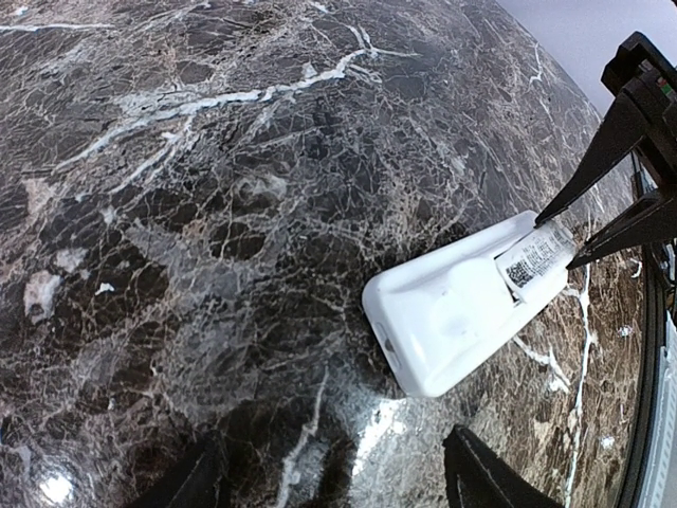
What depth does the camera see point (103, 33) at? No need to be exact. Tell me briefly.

Looks like 13 cm.

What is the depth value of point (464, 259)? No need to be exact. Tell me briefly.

Close to 14 cm.

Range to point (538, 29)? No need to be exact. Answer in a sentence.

It's about 43 cm away.

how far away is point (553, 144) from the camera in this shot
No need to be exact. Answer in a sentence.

Point (553, 144) sits about 27 cm away.

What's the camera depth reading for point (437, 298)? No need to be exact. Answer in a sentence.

The depth is 12 cm.

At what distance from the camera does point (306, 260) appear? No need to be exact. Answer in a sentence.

Point (306, 260) sits about 13 cm away.

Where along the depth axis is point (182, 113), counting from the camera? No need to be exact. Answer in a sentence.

Point (182, 113) sits about 13 cm away.

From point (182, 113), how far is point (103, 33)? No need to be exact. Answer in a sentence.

It's about 7 cm.

